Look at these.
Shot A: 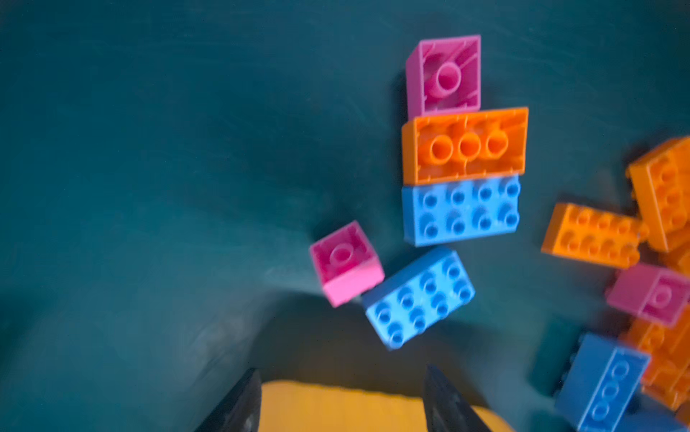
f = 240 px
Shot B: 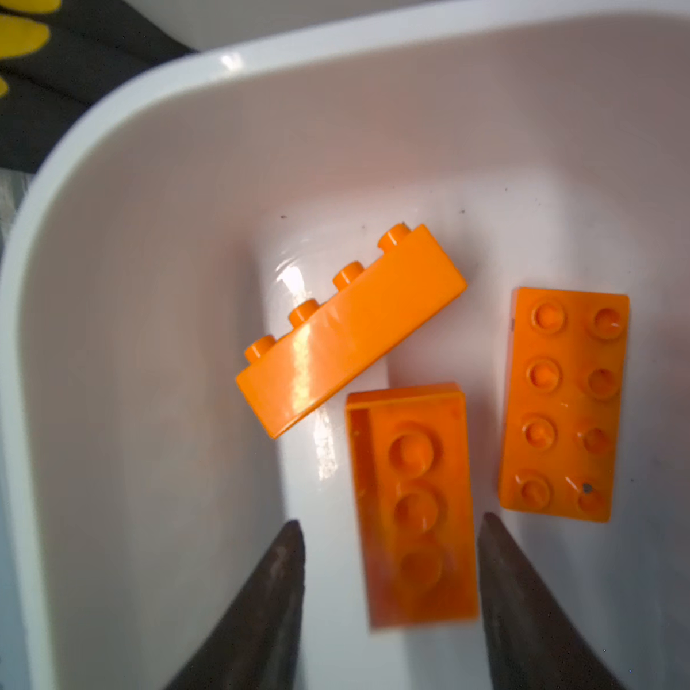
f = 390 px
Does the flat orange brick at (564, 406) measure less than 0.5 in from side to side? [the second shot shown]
no

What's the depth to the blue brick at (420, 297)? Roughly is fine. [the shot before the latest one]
6 in

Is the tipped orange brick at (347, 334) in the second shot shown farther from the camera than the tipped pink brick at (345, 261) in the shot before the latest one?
no

